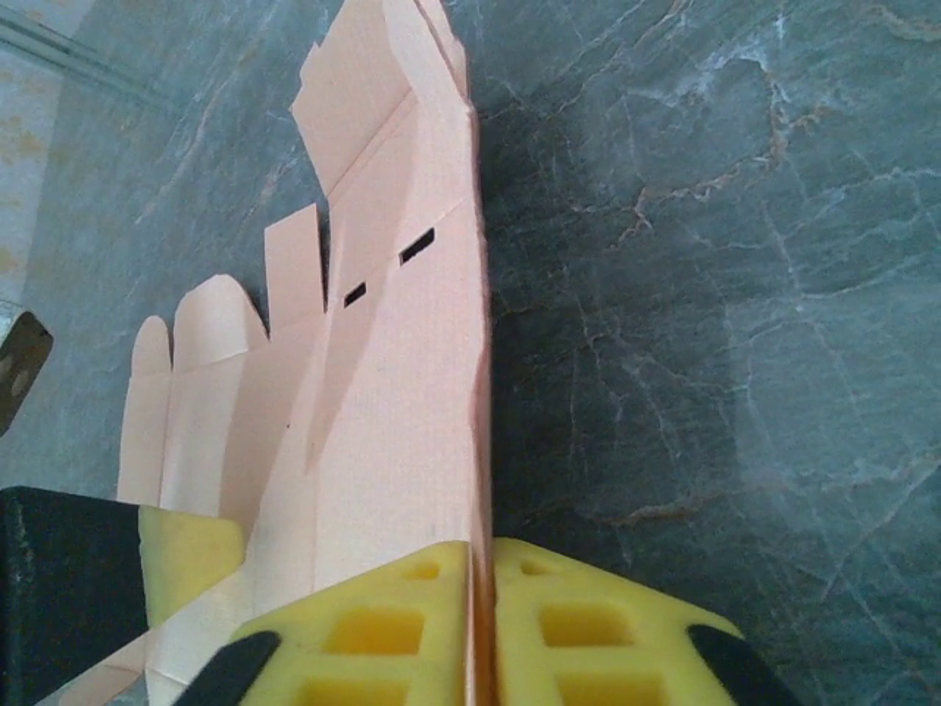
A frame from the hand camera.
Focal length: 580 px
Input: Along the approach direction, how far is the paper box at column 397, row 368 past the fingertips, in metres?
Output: 0.083 metres forward.
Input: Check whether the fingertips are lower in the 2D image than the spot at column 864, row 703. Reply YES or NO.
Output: NO.
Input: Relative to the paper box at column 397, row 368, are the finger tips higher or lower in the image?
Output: Lower.
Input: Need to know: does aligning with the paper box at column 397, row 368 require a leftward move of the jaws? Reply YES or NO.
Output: YES
